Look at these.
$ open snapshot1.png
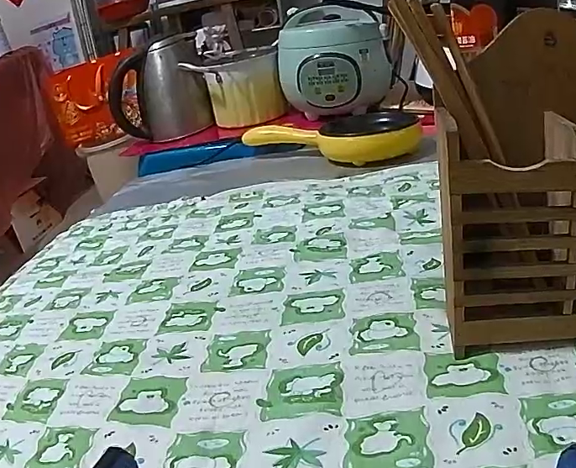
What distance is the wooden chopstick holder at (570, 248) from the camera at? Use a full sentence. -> Looking through the camera, the wooden chopstick holder at (570, 248) is about 0.254 metres away.
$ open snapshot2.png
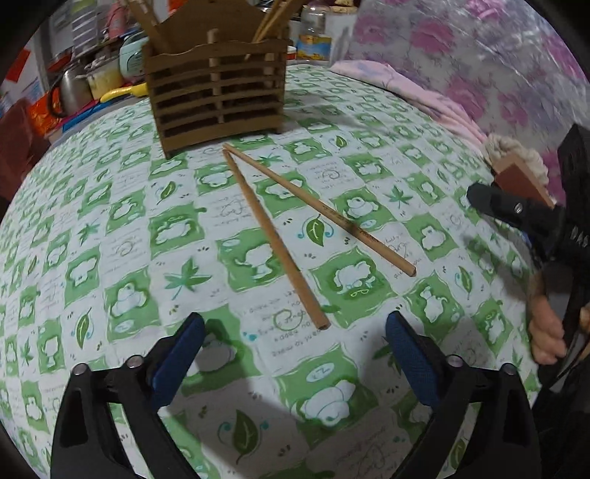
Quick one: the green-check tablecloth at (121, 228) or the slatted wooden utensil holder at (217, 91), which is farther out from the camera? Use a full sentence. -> Of the two, the slatted wooden utensil holder at (217, 91) and the green-check tablecloth at (121, 228), the farther is the slatted wooden utensil holder.
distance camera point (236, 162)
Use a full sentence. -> Looking through the camera, point (236, 162) is about 0.203 metres away.
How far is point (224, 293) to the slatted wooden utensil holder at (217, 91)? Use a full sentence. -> A straight line from point (224, 293) to the slatted wooden utensil holder at (217, 91) would be 0.194 metres long.
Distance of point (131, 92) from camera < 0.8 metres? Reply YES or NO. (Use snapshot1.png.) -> NO
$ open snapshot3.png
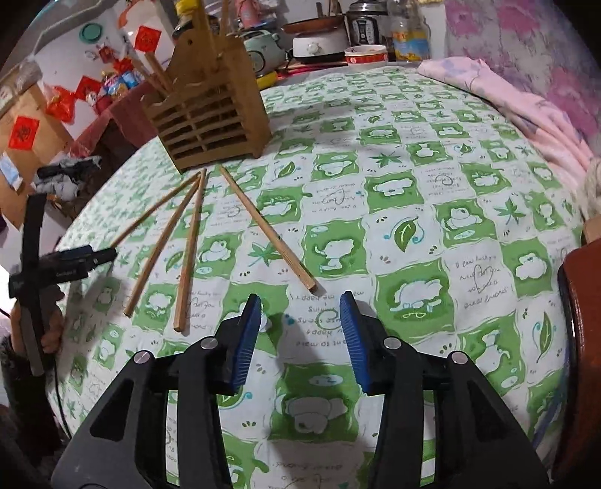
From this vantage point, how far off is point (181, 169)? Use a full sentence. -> The camera sees point (181, 169) at a depth of 0.305 metres.
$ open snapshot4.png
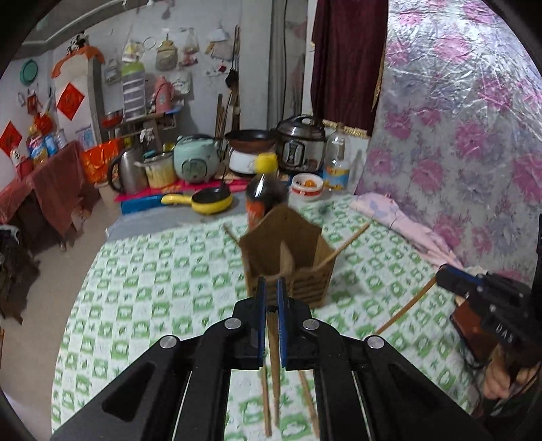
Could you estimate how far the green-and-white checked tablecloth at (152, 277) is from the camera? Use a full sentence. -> The picture puts the green-and-white checked tablecloth at (152, 277) at a depth of 0.441 metres.
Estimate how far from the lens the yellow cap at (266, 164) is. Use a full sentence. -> The distance between the lens and the yellow cap at (266, 164) is 0.317 metres.
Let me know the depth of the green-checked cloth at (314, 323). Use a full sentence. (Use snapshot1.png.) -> From where the picture was taken, the green-checked cloth at (314, 323) is about 0.348 metres away.
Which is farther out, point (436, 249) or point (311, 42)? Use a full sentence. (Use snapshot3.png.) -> Comparing point (436, 249) with point (311, 42), the object at greater depth is point (311, 42).
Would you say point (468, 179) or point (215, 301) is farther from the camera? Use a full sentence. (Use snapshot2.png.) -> Out of point (468, 179) and point (215, 301), the one further from the camera is point (468, 179).
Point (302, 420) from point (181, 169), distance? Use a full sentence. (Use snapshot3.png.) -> The distance of point (302, 420) from point (181, 169) is about 0.343 metres.
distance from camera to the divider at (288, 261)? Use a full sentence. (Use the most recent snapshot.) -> Measured from the camera, the divider at (288, 261) is 0.323 metres away.
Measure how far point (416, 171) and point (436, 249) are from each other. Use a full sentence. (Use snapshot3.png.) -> The distance separating point (416, 171) and point (436, 249) is roughly 0.082 metres.
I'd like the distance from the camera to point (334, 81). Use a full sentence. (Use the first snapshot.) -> Along the camera's viewing axis, point (334, 81) is 0.922 metres out.
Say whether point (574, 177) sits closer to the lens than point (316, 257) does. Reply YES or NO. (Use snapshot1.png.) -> YES
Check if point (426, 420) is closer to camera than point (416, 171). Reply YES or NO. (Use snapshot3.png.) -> YES
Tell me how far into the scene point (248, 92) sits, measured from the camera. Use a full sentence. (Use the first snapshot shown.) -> By my estimate, point (248, 92) is 1.009 metres from the camera.
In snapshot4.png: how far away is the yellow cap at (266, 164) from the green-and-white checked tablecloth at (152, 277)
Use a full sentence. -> The direct distance between the green-and-white checked tablecloth at (152, 277) and the yellow cap at (266, 164) works out to 0.380 metres.
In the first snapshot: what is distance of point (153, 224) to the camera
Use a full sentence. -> The picture puts point (153, 224) at a depth of 0.608 metres.
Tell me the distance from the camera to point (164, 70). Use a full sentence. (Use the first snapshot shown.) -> Point (164, 70) appears at a camera distance of 1.021 metres.
